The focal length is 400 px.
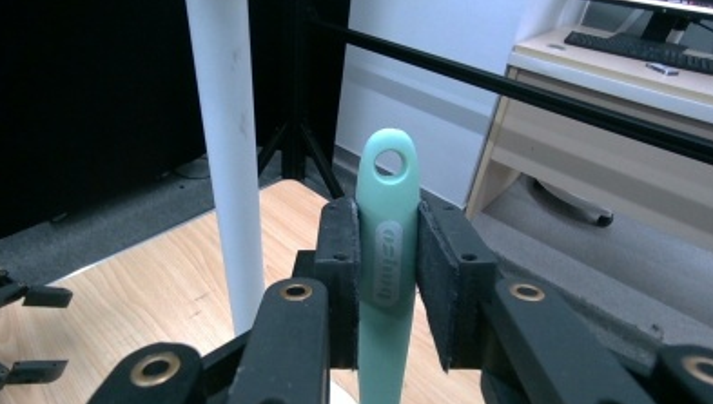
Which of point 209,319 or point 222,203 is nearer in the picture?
point 222,203

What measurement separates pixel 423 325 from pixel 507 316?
1.571ft

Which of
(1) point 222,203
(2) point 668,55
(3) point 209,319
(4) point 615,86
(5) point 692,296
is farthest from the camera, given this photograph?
(5) point 692,296

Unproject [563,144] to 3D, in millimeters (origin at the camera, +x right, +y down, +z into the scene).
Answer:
(708, -199, 1350)

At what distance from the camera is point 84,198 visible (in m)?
1.39

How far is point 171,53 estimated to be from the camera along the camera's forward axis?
1384mm

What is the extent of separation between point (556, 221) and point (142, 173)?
1778mm

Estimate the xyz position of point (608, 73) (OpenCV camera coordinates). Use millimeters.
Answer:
(736, -376, 1150)

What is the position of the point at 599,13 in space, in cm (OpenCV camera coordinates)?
(104.9, -81.4, 170.0)

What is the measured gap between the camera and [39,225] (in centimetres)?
140.8

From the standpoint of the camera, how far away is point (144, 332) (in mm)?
465

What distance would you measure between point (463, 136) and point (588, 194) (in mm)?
480

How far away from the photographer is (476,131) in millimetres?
1483

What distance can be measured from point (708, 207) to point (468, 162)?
28.97 inches

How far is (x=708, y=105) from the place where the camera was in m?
1.03

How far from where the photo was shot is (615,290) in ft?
4.82

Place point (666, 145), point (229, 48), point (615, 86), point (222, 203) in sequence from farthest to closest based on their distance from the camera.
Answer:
point (615, 86), point (666, 145), point (222, 203), point (229, 48)

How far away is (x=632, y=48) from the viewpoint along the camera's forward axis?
1.32 m

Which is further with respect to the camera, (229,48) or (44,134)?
(44,134)

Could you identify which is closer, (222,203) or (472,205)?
(222,203)

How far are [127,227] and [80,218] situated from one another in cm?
18.3

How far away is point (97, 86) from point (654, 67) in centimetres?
172.5

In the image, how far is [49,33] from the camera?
1.07m
